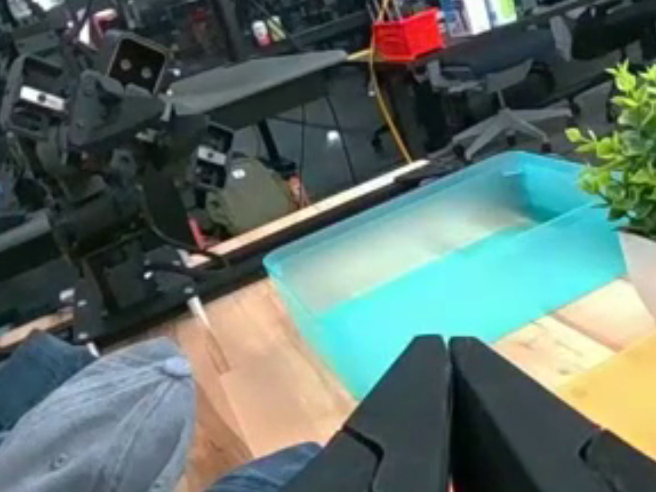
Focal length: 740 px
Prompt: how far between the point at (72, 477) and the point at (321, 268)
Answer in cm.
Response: 32.3 centimetres

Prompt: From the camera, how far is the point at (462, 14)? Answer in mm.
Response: 2612 millimetres

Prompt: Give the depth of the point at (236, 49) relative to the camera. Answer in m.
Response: 1.882 metres

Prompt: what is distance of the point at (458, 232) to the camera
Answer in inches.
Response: 27.2 inches

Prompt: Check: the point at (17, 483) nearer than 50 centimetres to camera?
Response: Yes

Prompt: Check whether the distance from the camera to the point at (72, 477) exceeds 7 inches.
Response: Yes

